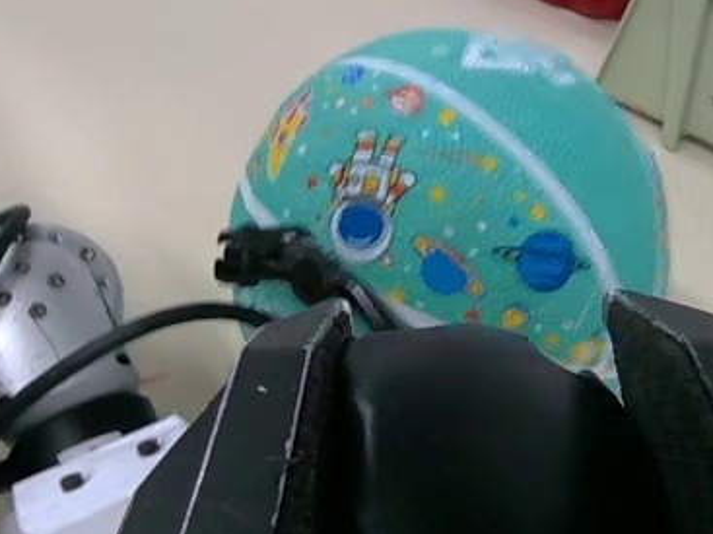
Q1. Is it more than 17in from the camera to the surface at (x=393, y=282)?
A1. no

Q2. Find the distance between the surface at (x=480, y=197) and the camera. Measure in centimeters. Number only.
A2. 23.3

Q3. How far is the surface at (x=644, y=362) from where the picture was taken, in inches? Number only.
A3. 3.1

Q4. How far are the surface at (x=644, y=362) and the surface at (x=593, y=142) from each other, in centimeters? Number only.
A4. 18.3

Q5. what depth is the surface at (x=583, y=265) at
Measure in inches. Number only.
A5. 9.4

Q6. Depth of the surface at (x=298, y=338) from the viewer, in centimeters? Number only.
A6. 8.0

